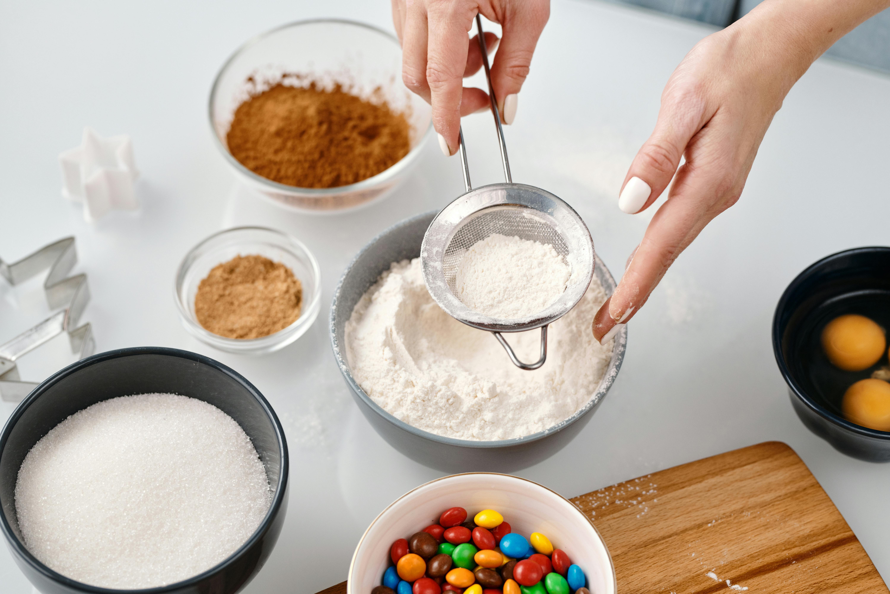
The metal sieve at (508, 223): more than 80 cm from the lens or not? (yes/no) No
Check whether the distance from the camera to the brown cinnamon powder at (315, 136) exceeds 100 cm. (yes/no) No
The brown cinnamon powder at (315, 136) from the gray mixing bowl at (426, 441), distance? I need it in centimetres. 24.4 cm
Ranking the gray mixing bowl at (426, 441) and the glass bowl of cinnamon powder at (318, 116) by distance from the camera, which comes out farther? The glass bowl of cinnamon powder
